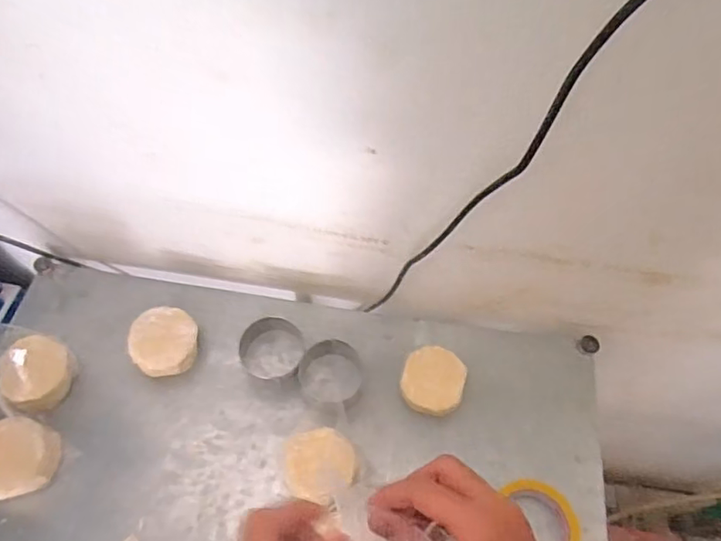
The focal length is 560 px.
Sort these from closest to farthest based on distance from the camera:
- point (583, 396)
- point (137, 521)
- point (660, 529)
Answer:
point (137, 521) < point (583, 396) < point (660, 529)

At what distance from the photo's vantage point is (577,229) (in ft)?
1.95

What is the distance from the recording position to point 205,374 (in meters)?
0.72

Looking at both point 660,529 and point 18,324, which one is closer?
point 18,324

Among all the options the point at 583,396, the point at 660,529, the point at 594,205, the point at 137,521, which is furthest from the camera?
the point at 660,529

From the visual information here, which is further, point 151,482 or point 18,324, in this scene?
point 18,324

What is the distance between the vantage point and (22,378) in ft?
2.10

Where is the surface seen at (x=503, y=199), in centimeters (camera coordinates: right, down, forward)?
(14.6, -7.2, 57.0)

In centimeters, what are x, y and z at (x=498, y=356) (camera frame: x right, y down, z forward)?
(18.2, 11.4, 73.5)

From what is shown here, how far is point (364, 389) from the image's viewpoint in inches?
28.58

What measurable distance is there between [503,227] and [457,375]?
207mm

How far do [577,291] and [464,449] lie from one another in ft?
0.78

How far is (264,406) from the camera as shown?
2.319ft

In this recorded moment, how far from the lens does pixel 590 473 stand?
2.166 ft

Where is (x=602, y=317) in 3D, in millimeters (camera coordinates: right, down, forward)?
(308, 59, 707)

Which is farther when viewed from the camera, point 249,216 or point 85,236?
point 85,236

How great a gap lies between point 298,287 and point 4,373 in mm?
365

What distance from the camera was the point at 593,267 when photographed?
63.1 centimetres

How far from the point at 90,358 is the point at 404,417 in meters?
0.42

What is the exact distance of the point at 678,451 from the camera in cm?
125.8

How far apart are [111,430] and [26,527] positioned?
0.13 meters

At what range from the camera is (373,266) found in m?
0.70

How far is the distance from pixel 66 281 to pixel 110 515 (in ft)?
1.08
